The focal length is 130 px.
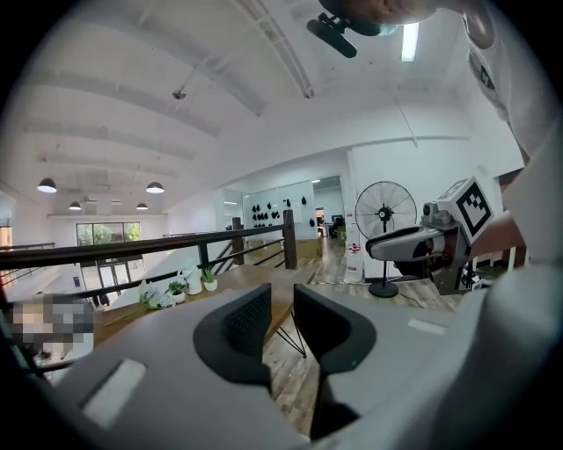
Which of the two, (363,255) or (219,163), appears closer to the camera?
(363,255)

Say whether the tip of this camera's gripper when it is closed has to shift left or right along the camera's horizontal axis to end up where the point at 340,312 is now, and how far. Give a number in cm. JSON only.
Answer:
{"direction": "right", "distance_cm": 2.3}

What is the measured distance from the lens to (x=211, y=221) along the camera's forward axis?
3.375 meters

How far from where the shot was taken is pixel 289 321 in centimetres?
121.4

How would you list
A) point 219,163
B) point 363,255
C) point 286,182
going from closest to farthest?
point 363,255, point 219,163, point 286,182

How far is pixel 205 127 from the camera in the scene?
2.657m

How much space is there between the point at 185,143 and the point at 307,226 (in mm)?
4363

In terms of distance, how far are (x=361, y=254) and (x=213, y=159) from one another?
4.046 metres

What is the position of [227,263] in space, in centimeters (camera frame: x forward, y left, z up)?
(274.1, 121.7, -93.3)

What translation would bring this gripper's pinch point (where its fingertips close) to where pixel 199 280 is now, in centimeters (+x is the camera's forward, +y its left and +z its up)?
(46.1, 42.6, -24.8)

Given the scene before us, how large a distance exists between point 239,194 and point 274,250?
2415 mm

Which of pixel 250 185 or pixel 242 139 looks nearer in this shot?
pixel 242 139

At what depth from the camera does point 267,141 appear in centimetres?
239.9

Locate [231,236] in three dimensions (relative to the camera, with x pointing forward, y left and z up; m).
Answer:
(1.145, 0.455, -0.141)

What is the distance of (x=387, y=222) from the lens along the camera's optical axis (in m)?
1.388

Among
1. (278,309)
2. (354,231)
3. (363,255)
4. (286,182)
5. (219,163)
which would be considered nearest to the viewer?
(278,309)

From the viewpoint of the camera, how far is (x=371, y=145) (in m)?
1.614

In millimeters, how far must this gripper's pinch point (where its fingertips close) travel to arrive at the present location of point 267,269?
854

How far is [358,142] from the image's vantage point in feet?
5.510

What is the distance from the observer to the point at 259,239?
4566 millimetres

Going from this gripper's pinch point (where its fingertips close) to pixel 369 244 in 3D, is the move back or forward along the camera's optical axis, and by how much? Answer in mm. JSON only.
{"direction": "forward", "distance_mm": 76}

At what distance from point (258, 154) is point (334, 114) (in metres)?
1.614

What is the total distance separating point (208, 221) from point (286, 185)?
104.27 inches

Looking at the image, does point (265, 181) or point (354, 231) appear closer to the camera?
point (354, 231)

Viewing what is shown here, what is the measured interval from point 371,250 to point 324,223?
15.673 feet

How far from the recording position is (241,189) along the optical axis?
4573 millimetres

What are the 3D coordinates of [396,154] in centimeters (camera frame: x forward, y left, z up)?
(144.8, -165.6, 97.8)
